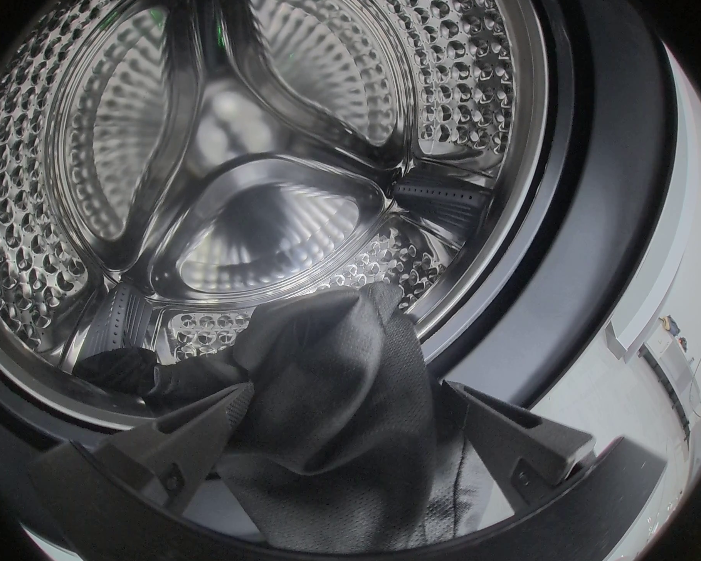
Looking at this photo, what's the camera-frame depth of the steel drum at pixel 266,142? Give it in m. About 0.190 metres
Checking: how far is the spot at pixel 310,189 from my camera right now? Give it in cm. About 25.3 centimetres
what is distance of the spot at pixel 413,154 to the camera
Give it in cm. About 27.7 centimetres
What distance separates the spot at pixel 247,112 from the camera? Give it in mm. About 159 millimetres
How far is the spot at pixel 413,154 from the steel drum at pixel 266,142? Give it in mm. About 216 millimetres
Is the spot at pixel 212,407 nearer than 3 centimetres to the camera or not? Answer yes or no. No
